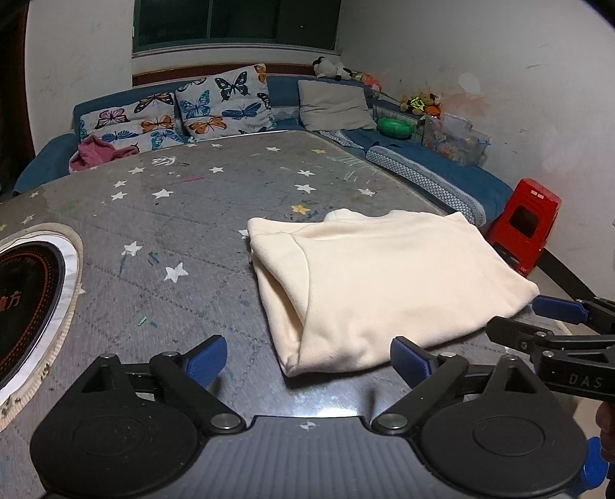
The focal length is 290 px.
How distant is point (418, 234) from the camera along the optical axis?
10.66 inches

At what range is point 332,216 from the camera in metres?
0.287

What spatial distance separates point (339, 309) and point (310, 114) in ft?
6.376

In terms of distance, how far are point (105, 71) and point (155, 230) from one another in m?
1.781

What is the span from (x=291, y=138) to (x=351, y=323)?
0.477 meters

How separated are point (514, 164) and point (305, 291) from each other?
1.933m

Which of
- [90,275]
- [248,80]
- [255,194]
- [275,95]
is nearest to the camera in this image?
[90,275]

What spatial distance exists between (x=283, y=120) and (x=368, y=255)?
1899 millimetres

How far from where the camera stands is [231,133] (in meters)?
1.523

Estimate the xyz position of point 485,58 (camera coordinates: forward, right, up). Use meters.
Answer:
(1.236, 1.181, 1.419)

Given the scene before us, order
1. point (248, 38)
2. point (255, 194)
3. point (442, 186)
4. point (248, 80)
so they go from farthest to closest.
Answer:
point (248, 38) > point (248, 80) > point (442, 186) > point (255, 194)

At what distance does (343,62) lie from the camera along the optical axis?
2350mm

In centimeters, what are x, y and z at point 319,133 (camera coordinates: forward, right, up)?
(172.7, 6.7, 89.8)

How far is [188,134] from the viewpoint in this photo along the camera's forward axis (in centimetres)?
143.7

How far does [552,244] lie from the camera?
1.326 m

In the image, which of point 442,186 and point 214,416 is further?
point 442,186

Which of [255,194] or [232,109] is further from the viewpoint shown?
[232,109]

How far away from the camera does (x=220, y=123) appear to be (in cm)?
149.0

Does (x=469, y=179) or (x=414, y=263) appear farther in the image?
(x=469, y=179)

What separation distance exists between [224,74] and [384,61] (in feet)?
4.763

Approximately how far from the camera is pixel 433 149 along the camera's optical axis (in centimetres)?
166.4

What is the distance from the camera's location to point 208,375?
0.392 ft

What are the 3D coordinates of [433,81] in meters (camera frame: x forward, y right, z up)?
(1.672, 0.942, 1.434)
